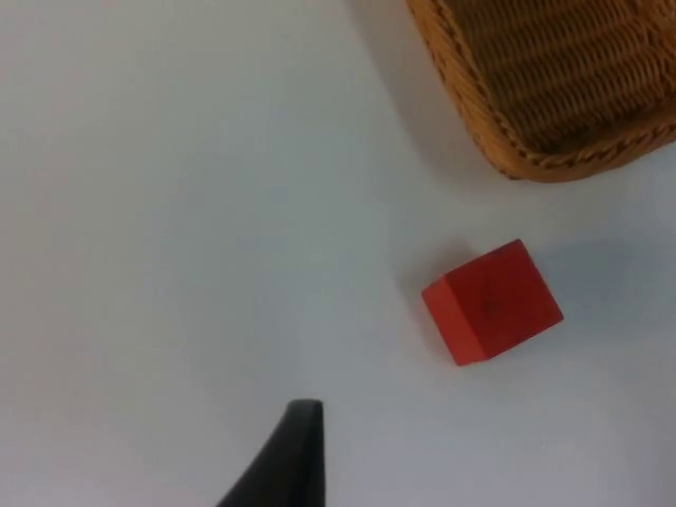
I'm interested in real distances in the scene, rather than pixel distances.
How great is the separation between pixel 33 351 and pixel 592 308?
0.316 metres

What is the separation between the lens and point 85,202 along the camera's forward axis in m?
0.366

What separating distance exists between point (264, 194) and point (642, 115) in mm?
242

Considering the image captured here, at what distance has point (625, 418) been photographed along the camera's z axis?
37.8cm

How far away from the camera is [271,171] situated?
0.386 m

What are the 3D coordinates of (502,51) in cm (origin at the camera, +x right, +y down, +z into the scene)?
(10.2, -13.6, 41.5)

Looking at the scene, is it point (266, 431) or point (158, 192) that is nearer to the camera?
point (266, 431)

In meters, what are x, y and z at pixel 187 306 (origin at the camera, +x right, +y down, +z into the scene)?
(-0.085, 0.023, 0.359)

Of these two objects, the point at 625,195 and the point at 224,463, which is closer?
the point at 224,463

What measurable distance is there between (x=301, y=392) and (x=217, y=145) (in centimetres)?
15.3

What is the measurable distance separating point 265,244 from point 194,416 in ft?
0.336

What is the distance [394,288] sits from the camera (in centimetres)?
37.8

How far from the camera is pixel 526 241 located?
397mm

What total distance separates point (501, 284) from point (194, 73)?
0.726 feet

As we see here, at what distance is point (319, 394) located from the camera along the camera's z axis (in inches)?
14.05

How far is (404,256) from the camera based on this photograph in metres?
0.384

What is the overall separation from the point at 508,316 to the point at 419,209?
9.3 cm

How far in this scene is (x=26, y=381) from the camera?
337mm

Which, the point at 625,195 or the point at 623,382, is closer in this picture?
the point at 623,382

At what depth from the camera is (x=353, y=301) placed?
373mm

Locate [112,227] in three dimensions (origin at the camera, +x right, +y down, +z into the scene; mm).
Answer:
(-128, -21, 364)

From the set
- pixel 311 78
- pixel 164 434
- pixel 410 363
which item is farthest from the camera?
pixel 311 78

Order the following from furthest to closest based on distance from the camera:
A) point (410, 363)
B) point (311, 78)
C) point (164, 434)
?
point (311, 78) → point (410, 363) → point (164, 434)
